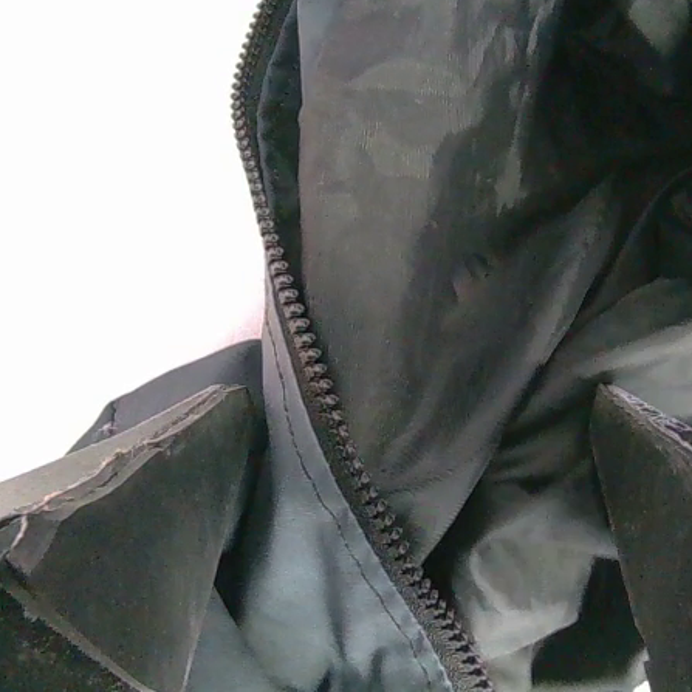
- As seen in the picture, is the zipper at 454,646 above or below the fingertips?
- The zipper at 454,646 appears below the fingertips in the picture.
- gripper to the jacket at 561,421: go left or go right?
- It's right for the jacket at 561,421.
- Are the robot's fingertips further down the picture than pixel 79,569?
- No.
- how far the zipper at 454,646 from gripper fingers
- 55 mm in a straight line.
